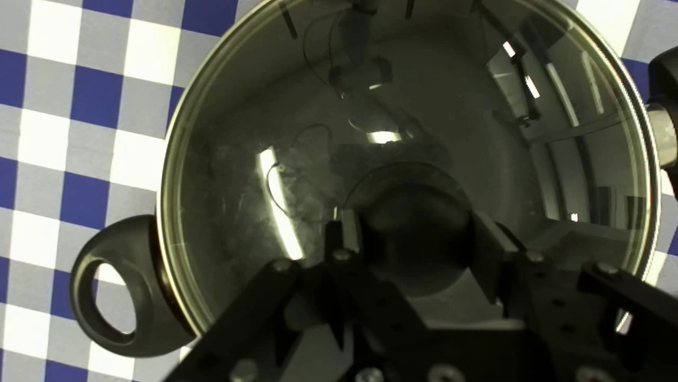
Tell me the distance between the camera and the surface at (408, 311). Measure in mm. 94mm
How far back from the lens is the black knob @ (416, 228), in mm? 156mm
Checking: how far is the surface at (98, 287) from my camera right now, in mm? 339mm
I need to know which of the surface at (208, 353) and the surface at (29, 314) is farther from the camera. The surface at (29, 314)
Which is at less depth: the surface at (151, 148) or the surface at (204, 295)? The surface at (204, 295)
